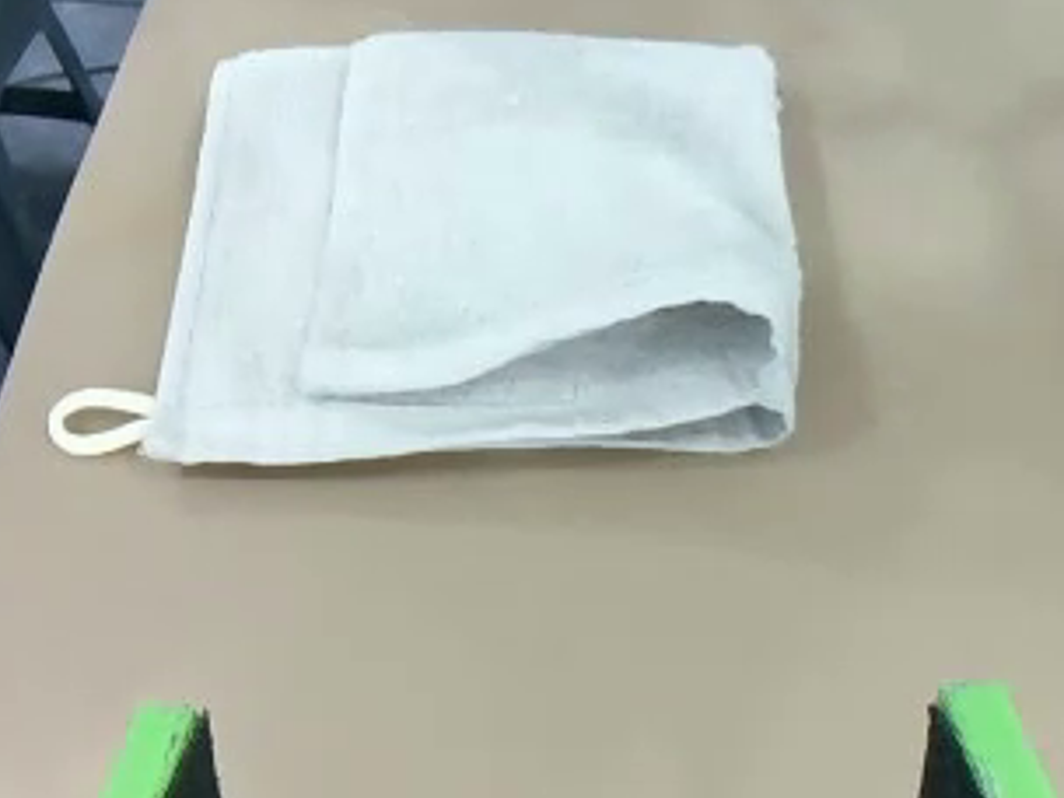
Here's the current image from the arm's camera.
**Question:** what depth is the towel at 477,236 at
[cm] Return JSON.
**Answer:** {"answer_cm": 42.8}

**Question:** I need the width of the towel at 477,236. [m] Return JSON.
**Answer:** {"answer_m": 0.207}

